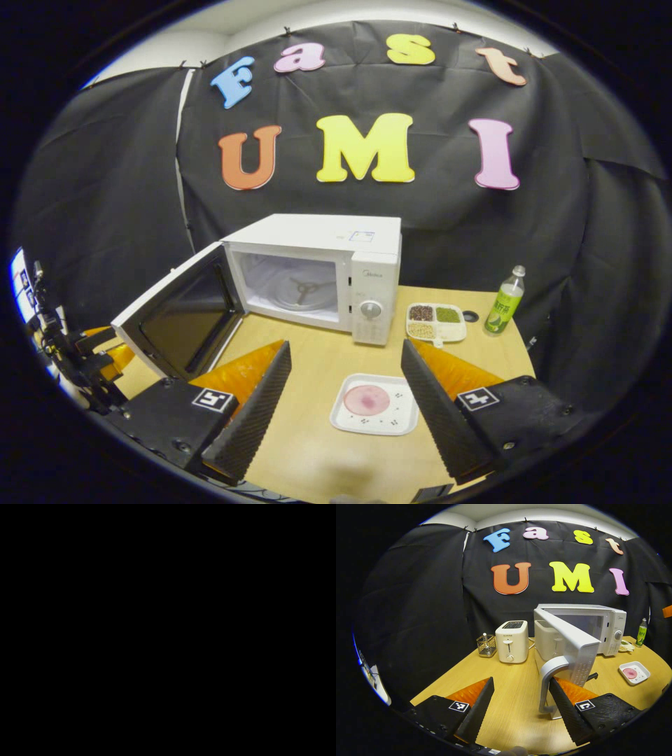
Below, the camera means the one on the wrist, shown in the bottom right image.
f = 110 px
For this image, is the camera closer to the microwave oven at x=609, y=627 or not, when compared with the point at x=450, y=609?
yes

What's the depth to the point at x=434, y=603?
approximately 63.3 cm

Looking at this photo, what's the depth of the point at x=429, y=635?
approximately 62.5 cm

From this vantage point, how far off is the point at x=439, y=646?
approximately 69.2 cm

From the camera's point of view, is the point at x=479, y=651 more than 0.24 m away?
yes

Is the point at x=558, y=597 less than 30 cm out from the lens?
no

